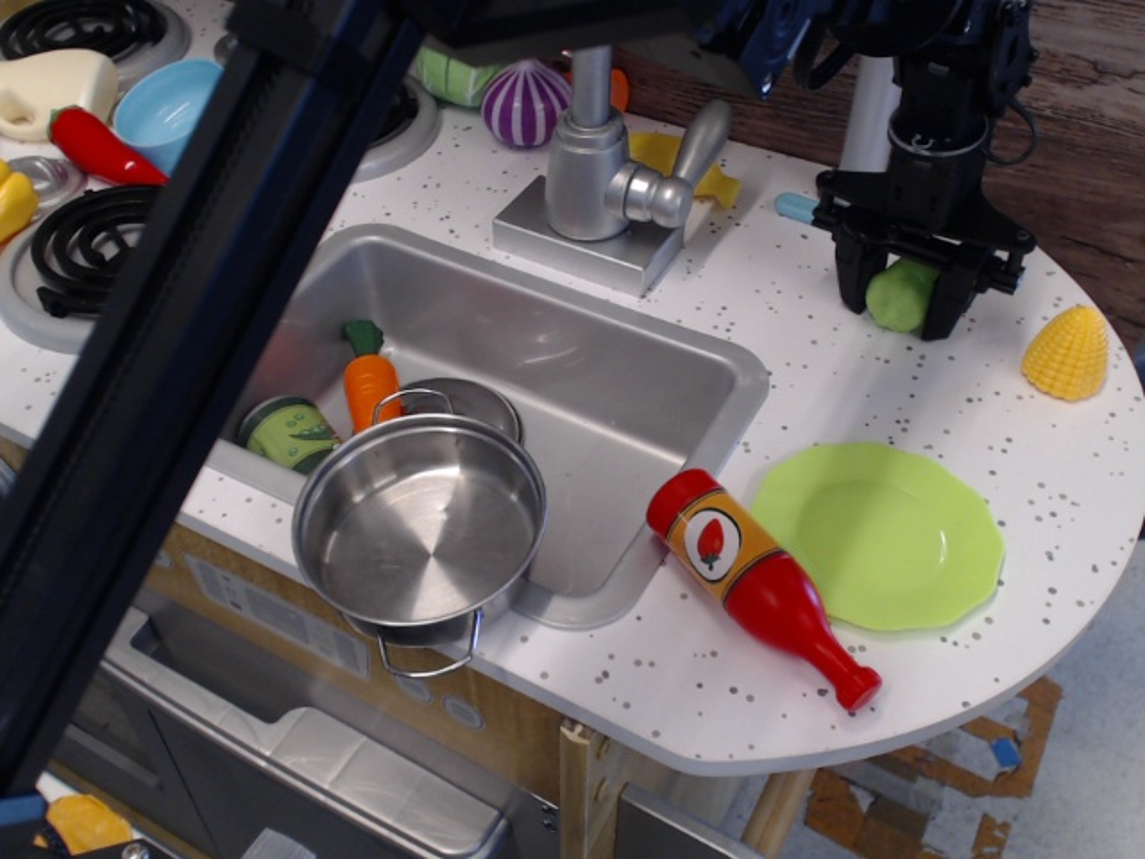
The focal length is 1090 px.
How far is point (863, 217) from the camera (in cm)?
51.2
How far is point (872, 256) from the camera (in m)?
0.54
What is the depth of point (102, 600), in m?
0.19
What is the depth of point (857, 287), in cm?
53.6
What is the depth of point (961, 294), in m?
0.49
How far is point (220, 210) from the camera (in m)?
0.18
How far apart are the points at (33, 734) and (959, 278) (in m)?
0.42
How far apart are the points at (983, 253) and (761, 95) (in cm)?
31.4
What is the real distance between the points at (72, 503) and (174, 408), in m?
0.02
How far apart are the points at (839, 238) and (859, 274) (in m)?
0.02
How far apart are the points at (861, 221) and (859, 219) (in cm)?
0.1
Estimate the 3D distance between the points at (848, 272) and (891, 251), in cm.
2.3
